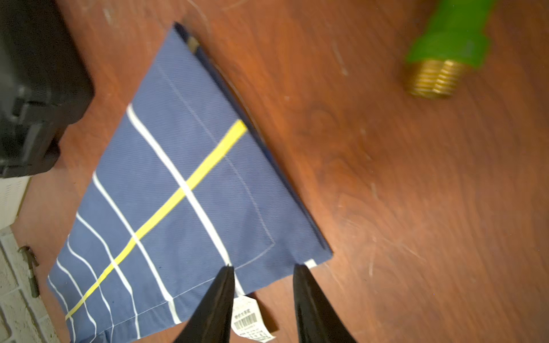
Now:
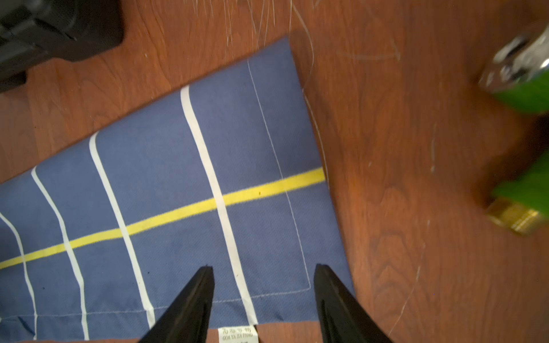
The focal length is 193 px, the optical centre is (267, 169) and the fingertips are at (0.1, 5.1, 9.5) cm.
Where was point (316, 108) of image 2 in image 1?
[226, 70]
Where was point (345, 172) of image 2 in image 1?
[269, 116]
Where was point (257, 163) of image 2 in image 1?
[196, 141]
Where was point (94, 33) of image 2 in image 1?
[68, 94]
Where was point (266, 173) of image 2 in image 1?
[205, 146]
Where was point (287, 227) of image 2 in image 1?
[238, 188]
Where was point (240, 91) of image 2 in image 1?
[158, 85]
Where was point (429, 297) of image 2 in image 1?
[395, 212]
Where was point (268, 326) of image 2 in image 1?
[262, 290]
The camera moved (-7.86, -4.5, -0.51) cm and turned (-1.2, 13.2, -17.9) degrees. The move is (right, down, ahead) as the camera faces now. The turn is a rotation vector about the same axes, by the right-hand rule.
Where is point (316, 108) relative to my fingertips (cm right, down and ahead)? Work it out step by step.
Match in image 1: (226, 70)
Lens distortion: small
With the camera's turn undone = (226, 70) rotated by (1.2, -13.2, 17.9) degrees = (213, 43)
Parallax in x = 213 - 316 = -103 px
Pixels from centre = 213 - 267 = -54 px
Depth = (focal length * move right - pixels from centre * move ahead) / parallax = (193 * (-7.86) - (-54) * (-0.51)) / (-103) = (-1516.98 - 27.54) / (-103) = -1544.52 / (-103) = 15.0 cm
Right of the camera ~ 3.8 cm
Down from the camera ~ -4.4 cm
From the fingertips = (right, down, depth) - fingertips = (3.8, -4.4, 15.0) - (0.1, 5.1, 9.5) = (3.7, -9.5, 5.5) cm
Between the fingers? no
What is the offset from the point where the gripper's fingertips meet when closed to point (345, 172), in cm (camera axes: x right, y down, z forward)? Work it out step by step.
Match in image 1: (269, 116)
Lens distortion: small
With the camera's turn undone = (269, 116) rotated by (1.2, -13.2, 17.9) degrees = (242, 107)
Parallax in x = 242 - 345 = -103 px
Pixels from centre = 242 - 267 = -25 px
Depth = (focal length * move right - pixels from centre * move ahead) / parallax = (193 * (-7.86) - (-25) * (-0.51)) / (-103) = (-1516.98 - 12.75) / (-103) = -1529.73 / (-103) = 14.9 cm
Right of the camera = (x - centre x) * depth / focal length = (345 - 267) * 14.9 / 193 = 6.0 cm
Down from the camera = (y - centre y) * depth / focal length = (172 - 169) * 14.9 / 193 = 0.2 cm
From the fingertips = (right, down, depth) - fingertips = (6.0, 0.2, 14.9) - (0.1, 5.1, 9.5) = (5.9, -4.9, 5.4) cm
Between the fingers? no
